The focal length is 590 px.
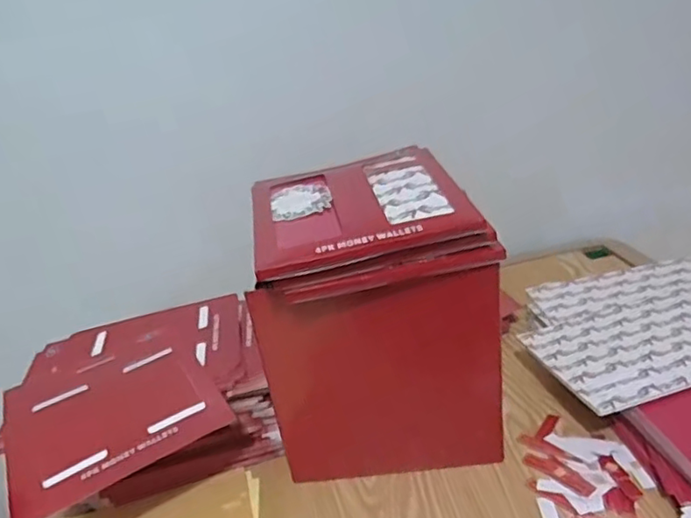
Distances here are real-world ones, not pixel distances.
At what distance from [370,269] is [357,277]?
0.01m

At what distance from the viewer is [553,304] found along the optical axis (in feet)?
2.47

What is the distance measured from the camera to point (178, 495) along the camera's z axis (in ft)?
2.07

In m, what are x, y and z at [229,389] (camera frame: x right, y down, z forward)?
(-0.120, 0.135, 0.613)

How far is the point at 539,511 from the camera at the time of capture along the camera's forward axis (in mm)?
543

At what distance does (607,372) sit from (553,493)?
14.2 centimetres

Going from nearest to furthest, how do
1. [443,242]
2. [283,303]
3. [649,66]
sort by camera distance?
1. [443,242]
2. [283,303]
3. [649,66]

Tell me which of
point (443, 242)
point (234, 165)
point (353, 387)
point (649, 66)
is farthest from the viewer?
point (234, 165)

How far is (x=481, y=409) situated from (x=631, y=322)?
9.39 inches

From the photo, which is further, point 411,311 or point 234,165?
point 234,165

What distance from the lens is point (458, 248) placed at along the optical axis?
48.8 cm

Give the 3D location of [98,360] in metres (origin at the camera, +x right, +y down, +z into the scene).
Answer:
(-0.287, 0.119, 0.699)

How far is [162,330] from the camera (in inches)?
29.01

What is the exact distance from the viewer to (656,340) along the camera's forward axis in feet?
2.12

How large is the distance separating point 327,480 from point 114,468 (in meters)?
0.21

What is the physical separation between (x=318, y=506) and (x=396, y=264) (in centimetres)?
26.6

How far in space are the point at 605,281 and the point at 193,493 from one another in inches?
22.59

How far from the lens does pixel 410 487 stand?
591mm

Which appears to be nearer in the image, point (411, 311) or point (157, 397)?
point (411, 311)

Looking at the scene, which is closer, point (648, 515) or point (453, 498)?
point (648, 515)

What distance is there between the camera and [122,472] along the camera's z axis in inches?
21.01

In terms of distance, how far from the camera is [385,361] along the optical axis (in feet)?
1.92

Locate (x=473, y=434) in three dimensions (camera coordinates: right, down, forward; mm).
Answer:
(131, 180, 598)
